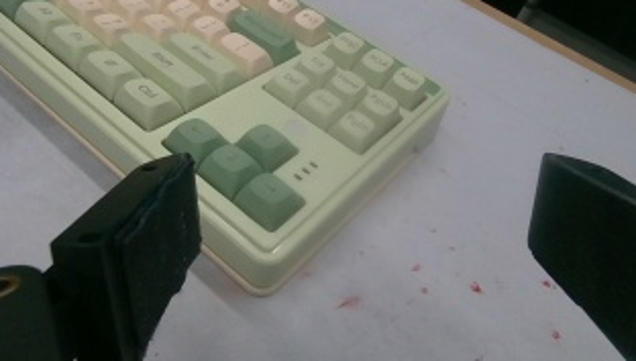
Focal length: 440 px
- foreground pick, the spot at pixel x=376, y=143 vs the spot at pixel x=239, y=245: spot at pixel x=239, y=245
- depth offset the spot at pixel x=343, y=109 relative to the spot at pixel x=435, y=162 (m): -0.042
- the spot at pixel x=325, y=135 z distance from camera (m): 0.195
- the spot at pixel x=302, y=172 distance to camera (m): 0.178
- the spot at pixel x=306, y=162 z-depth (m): 0.182
